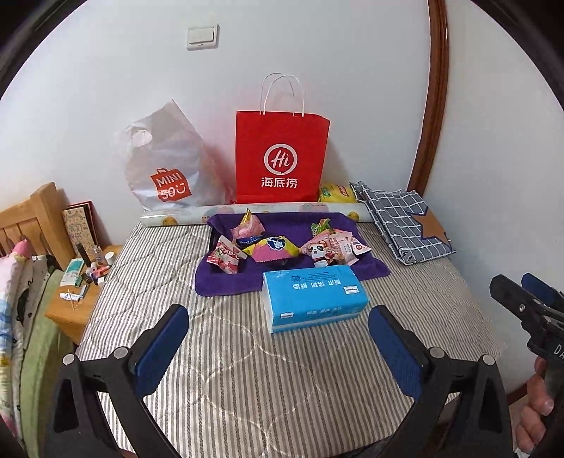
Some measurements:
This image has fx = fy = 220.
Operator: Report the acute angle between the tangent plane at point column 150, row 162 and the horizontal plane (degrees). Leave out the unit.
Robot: 62
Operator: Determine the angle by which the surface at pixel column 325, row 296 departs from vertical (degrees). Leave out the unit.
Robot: 82
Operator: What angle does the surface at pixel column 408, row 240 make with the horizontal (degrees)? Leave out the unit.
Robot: 11
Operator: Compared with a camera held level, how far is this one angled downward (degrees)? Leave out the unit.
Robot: 34
